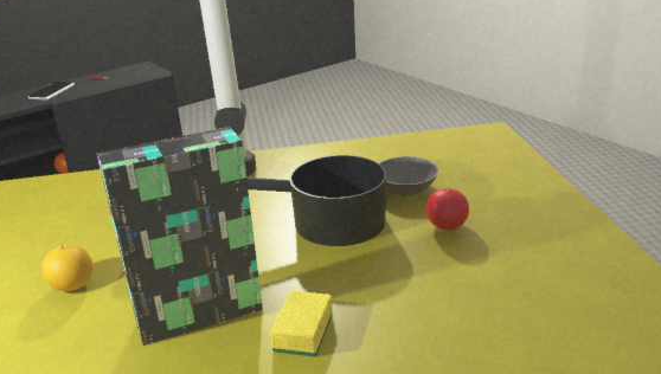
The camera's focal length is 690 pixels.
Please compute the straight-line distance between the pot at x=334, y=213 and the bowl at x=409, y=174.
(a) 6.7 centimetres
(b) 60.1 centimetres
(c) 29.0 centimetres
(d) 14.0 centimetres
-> c
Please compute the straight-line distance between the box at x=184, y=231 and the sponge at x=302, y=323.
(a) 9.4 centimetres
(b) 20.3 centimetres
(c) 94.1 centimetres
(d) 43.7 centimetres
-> b
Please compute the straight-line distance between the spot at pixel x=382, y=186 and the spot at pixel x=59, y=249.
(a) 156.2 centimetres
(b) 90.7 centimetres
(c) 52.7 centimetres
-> c
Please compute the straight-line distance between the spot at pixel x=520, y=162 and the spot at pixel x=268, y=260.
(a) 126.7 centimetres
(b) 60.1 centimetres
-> b
